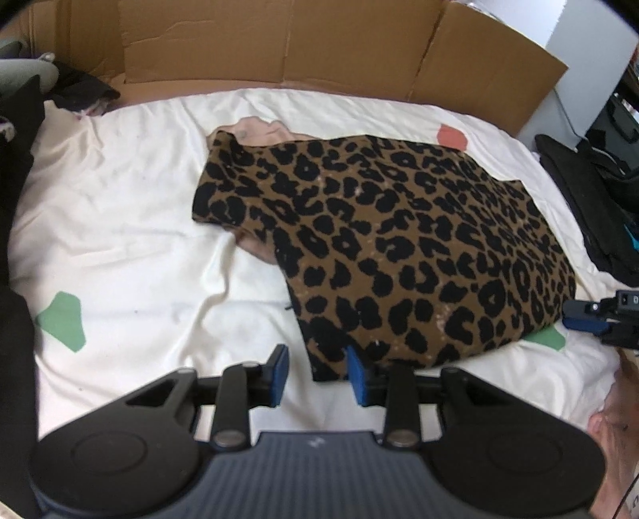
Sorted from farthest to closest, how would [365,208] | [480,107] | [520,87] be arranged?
1. [480,107]
2. [520,87]
3. [365,208]

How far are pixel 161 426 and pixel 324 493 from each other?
4.1 cm

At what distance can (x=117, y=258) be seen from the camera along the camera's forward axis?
0.612 ft

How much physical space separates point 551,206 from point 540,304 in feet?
0.767

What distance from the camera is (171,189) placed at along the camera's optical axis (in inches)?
8.94

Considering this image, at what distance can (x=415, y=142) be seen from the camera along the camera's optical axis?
26.3cm

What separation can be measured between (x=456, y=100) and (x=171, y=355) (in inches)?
21.07

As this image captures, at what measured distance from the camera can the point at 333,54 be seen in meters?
0.362

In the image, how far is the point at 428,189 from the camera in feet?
0.748

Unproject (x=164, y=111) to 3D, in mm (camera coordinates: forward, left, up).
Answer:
(286, 190, 208)

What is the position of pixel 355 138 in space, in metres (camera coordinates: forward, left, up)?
(0.251, -0.035, 0.132)

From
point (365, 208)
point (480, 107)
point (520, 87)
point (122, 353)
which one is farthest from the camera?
point (480, 107)

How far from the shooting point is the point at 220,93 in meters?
0.323

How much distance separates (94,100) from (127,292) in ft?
1.214

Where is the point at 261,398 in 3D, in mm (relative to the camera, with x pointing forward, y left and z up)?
(95, 19, -41)

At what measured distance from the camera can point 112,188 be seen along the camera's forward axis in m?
0.217

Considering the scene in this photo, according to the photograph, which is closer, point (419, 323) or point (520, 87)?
point (419, 323)

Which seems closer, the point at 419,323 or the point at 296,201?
the point at 419,323

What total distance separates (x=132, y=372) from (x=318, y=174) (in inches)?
8.01

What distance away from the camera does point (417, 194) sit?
0.229m

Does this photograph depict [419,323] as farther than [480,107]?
No

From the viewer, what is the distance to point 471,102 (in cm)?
39.0

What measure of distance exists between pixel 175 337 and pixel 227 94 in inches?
12.59
